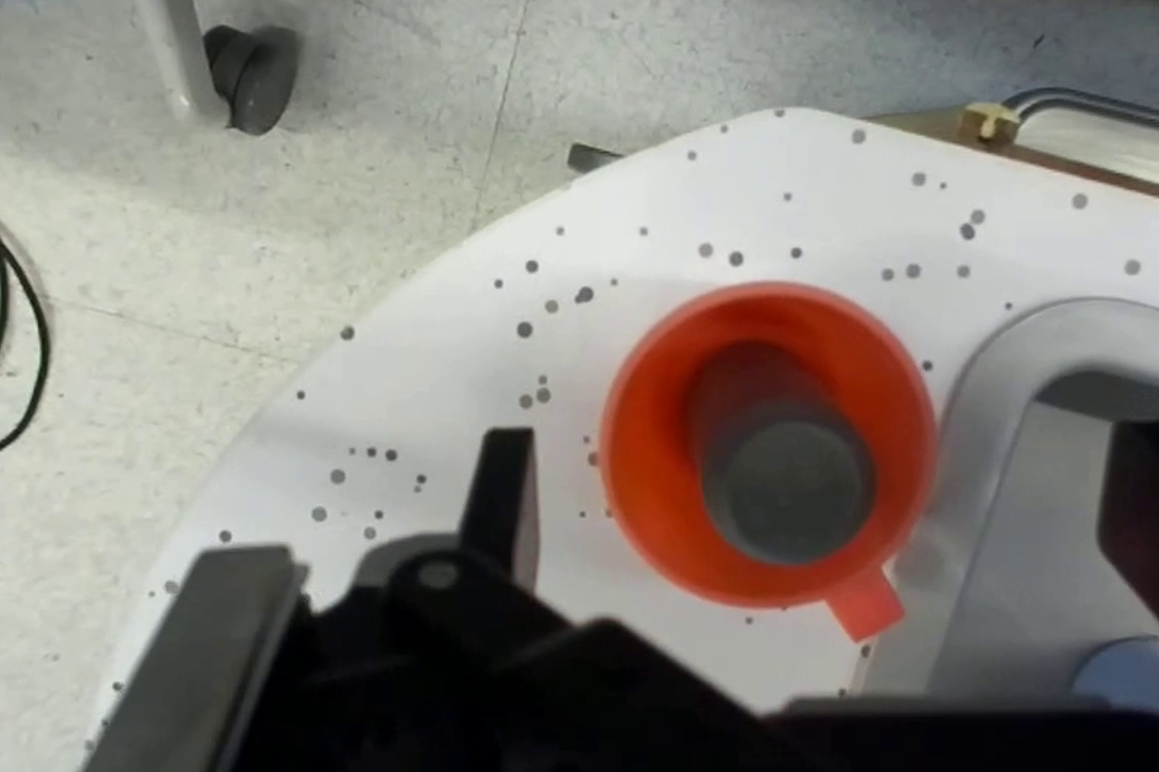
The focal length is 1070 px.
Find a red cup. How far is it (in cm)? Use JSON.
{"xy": [632, 460], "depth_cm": 18.0}
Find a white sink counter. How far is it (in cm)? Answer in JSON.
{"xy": [457, 356], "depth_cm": 22.1}
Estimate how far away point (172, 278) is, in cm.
78.0
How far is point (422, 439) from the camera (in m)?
0.223
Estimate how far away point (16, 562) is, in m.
0.828
